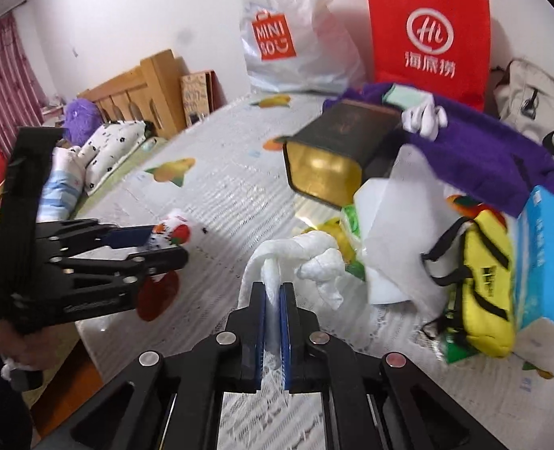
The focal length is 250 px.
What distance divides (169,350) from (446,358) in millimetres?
202

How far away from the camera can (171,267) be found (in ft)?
0.583

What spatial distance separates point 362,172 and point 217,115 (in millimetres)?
360

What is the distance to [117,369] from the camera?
5.74 inches

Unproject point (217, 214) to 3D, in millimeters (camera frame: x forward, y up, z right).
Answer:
(247, 10, -61)

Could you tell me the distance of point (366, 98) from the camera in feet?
1.065

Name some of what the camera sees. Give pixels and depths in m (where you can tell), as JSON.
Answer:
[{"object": "lace-patterned tablecloth", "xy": [219, 195]}, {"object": "dark tin", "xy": [339, 151], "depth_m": 0.188}, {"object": "white cloth", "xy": [299, 259], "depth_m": 0.132}, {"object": "purple garment", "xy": [479, 151]}]

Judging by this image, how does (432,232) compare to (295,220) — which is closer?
(432,232)

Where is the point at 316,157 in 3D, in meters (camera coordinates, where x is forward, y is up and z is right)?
(0.203, 0.058, 0.034)

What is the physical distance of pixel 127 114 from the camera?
107.0cm

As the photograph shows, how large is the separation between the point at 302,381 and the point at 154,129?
1.221 metres

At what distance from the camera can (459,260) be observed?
13.1cm

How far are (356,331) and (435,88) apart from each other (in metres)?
0.434

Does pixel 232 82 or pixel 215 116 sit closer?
pixel 215 116

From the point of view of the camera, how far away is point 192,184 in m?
0.294

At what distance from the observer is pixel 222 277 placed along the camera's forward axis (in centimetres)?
19.7

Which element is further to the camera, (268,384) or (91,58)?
(91,58)

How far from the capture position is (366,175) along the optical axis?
0.190 meters
